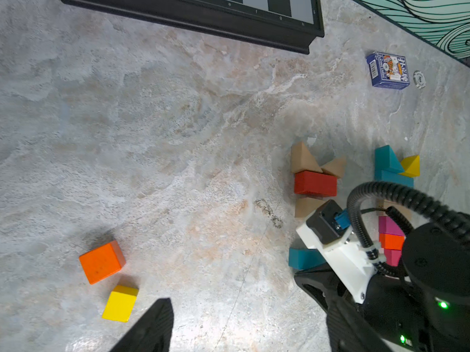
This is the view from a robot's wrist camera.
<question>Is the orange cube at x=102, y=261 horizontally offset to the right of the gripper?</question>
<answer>no</answer>
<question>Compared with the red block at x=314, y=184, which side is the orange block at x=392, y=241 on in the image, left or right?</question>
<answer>right</answer>
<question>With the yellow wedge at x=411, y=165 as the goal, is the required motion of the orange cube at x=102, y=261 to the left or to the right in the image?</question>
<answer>right</answer>
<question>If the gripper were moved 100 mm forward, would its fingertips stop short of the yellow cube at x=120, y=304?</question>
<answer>no</answer>
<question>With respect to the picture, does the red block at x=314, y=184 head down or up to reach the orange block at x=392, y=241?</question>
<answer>down</answer>
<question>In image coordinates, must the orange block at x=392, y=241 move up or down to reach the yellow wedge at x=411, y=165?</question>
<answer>up</answer>
